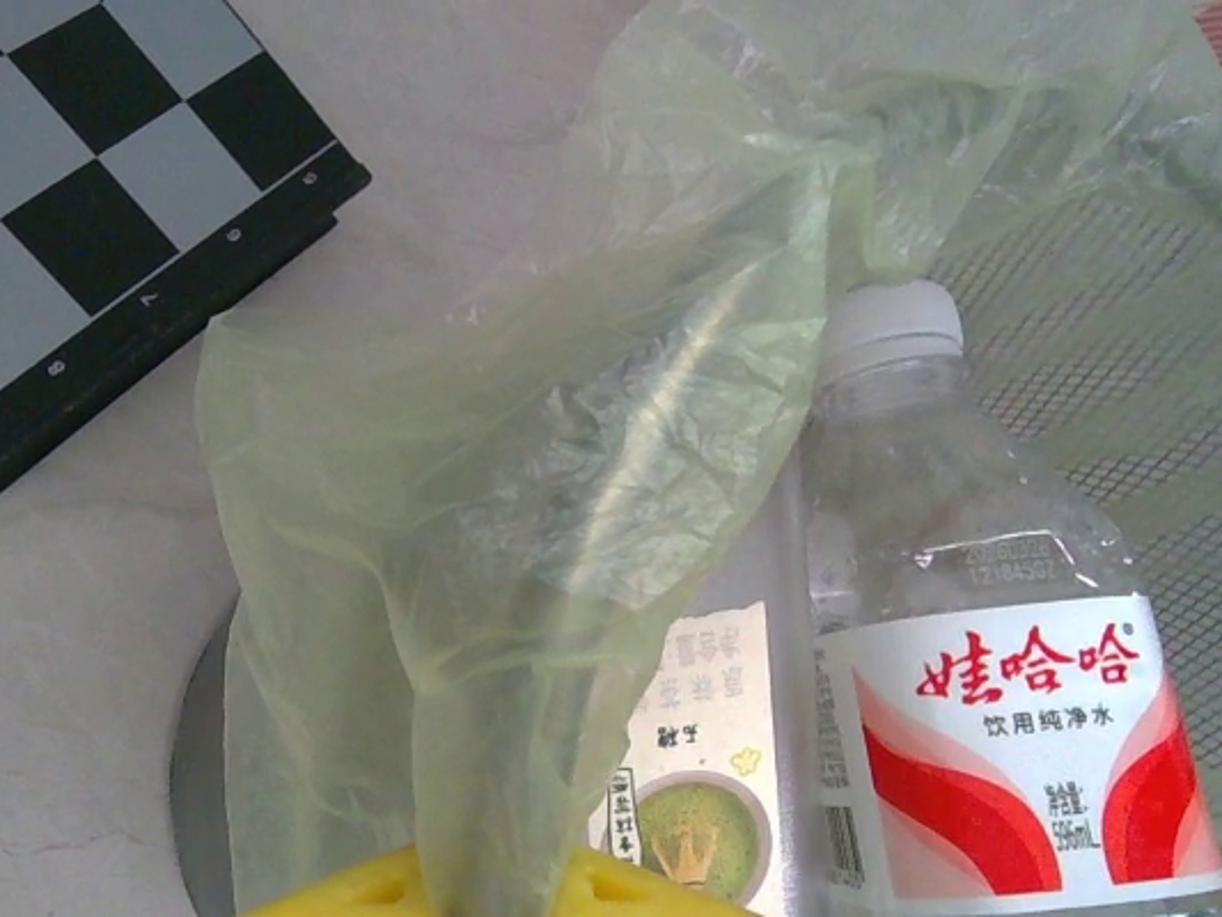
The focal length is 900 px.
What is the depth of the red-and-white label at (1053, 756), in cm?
14.6
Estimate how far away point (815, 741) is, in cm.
15.9
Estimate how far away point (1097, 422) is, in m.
0.22
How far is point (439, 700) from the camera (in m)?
0.08
